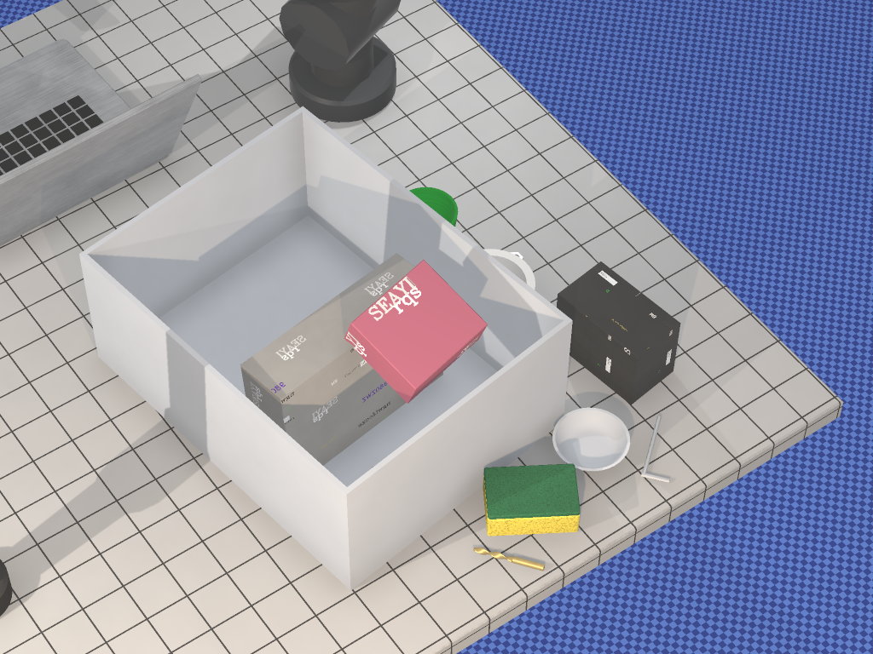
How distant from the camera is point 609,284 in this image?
2306mm

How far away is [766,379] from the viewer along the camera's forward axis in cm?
233.6

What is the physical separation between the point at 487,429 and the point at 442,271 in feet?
0.68

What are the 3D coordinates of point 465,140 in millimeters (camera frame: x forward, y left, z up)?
(2547, -34, 216)

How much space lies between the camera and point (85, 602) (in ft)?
7.09

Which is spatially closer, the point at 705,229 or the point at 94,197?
the point at 94,197

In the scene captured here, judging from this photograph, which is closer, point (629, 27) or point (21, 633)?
point (21, 633)

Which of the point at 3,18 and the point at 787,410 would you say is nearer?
the point at 787,410

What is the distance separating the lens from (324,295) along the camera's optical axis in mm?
2399

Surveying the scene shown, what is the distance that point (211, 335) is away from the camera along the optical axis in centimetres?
236.3

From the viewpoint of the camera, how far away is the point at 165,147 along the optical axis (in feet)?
8.16

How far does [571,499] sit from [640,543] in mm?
869

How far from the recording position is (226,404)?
2.14 m

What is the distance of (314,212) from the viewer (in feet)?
8.05

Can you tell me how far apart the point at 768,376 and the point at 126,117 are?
2.392 feet

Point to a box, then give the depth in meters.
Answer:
[619,332], 2.267 meters

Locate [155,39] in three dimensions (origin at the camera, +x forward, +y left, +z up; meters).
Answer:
(2.645, 0.337, 0.346)

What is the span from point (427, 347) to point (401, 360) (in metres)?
0.03
